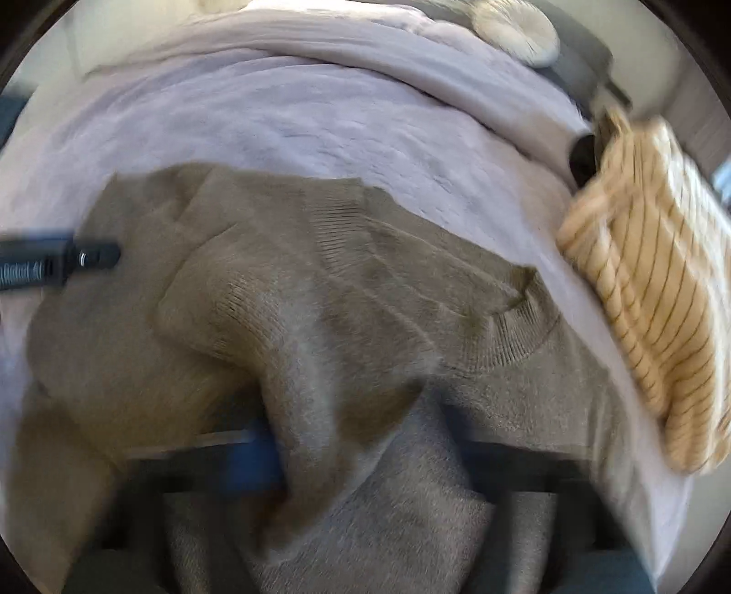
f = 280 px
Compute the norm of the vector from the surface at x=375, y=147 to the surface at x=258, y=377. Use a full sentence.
The surface at x=375, y=147 and the surface at x=258, y=377 are 19.4 centimetres apart.
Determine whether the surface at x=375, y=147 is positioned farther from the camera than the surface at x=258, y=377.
yes
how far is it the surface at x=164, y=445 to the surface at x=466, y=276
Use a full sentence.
The actual distance between the surface at x=164, y=445 and the surface at x=466, y=276 is close to 18.5 centimetres.
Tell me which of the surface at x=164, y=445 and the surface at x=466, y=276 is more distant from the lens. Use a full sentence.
Between the surface at x=164, y=445 and the surface at x=466, y=276, the greater distance from the camera belongs to the surface at x=466, y=276.
